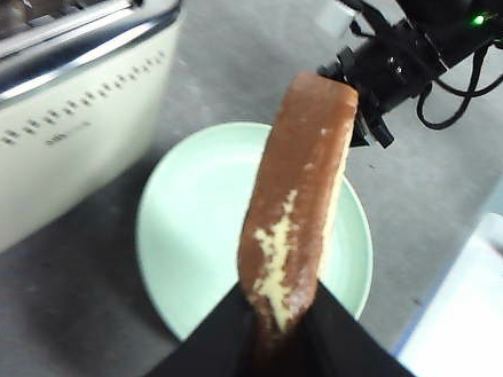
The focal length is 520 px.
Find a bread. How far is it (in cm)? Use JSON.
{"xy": [289, 220], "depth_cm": 9.3}
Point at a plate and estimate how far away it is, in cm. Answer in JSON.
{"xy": [197, 191], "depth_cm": 49.8}
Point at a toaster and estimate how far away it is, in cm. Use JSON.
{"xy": [34, 78], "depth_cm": 28.9}
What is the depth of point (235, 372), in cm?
8.4
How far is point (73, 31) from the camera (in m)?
0.317
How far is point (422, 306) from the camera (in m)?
0.503
